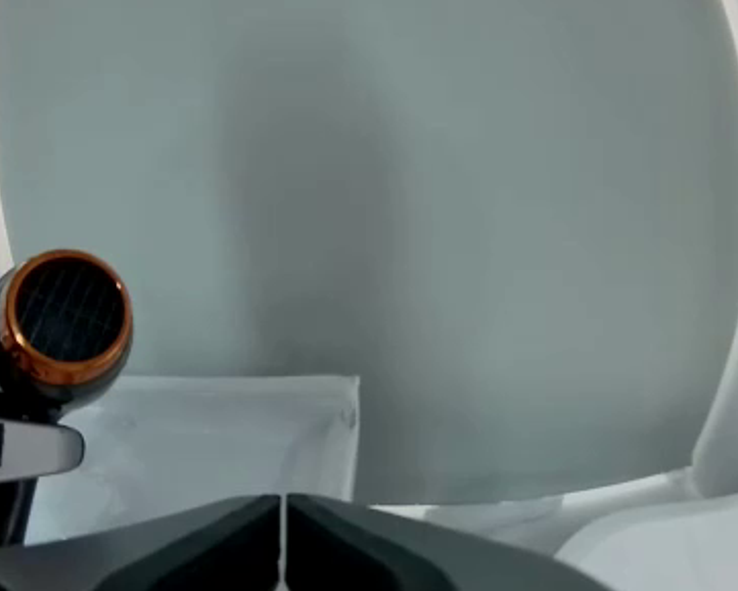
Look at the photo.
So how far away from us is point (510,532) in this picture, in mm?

~450 millimeters

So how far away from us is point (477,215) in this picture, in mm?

~398 millimeters

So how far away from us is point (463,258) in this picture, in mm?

~411 millimeters

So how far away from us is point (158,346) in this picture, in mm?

~434 millimeters

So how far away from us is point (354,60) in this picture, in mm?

~348 millimeters

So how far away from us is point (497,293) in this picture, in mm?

~422 millimeters

